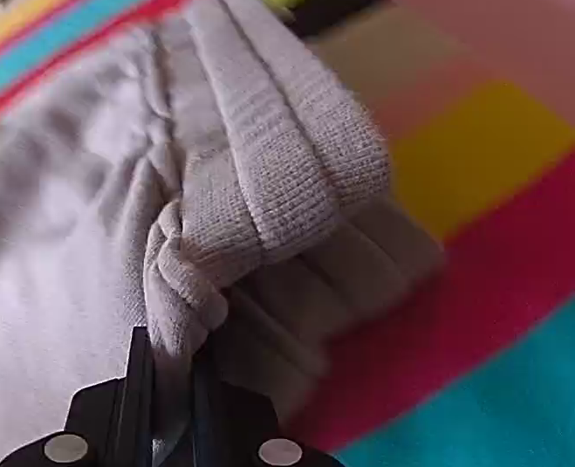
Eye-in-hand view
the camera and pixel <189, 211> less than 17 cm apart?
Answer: yep
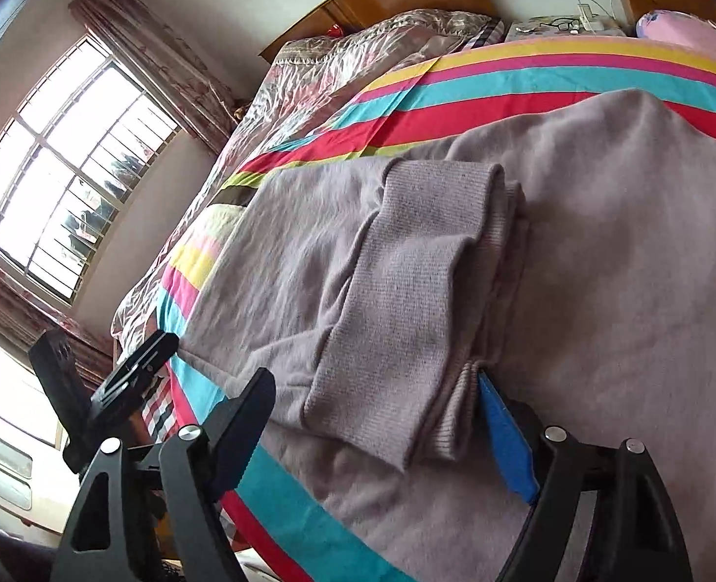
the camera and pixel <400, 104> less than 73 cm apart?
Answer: yep
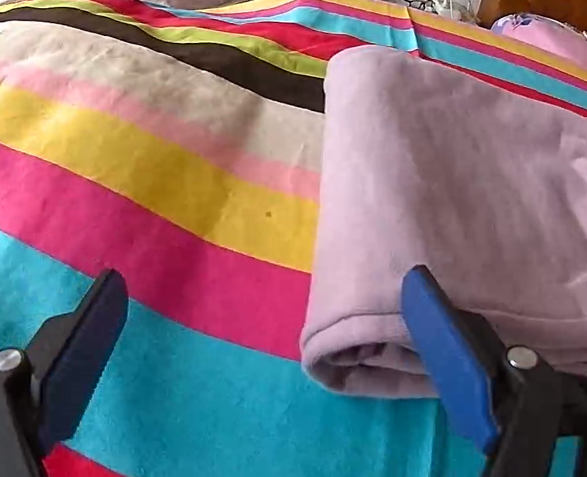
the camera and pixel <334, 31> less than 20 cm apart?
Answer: nope
